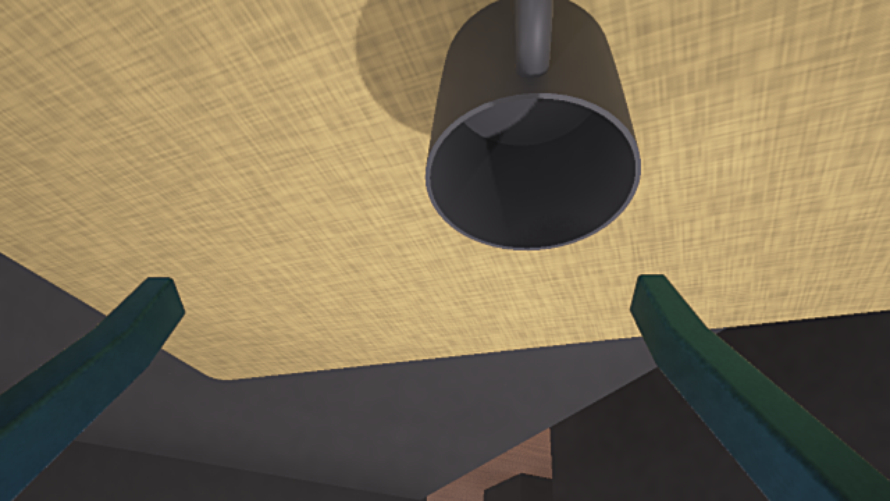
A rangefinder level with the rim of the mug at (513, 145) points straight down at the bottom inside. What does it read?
6.1 cm
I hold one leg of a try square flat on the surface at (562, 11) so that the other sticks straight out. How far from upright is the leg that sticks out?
88 deg
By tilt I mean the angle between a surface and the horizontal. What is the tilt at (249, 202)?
0 deg
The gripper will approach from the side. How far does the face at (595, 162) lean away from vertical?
1 deg
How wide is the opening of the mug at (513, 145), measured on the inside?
6.8 cm
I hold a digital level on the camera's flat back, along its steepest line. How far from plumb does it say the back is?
38 deg
